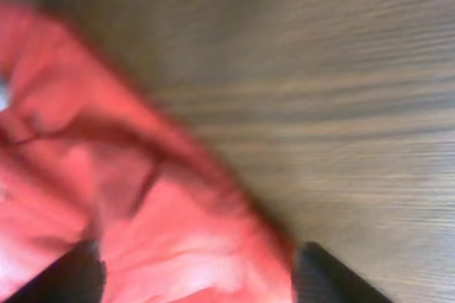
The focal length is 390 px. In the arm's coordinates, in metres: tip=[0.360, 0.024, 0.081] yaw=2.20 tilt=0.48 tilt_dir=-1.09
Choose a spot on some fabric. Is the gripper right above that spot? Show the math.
Fabric: pixel (75, 166)
Going straight down, the gripper lands at: (292, 133)
Error right in the image ≈ -0.102 m
Error up in the image ≈ -0.027 m
Image right, in the arm's axes = (cos(yaw), sin(yaw)) = (cos(2.20), sin(2.20)) = (-0.589, 0.808)
Image up, in the arm's axes = (-sin(yaw), cos(yaw)) = (-0.808, -0.589)
Move = error right × image right + error up × image up = -0.102 × (-0.589, 0.808) + (-0.027) × (-0.808, -0.589) = (0.082, -0.067) m
New position = tip + move = (0.360, 0.024) + (0.082, -0.067) = (0.442, -0.043) m
Length of the move = √(0.082² + (-0.067)²) = 0.106 m
Lined up (within 0.02 m)? 0.106 ≥ 0.02, so no
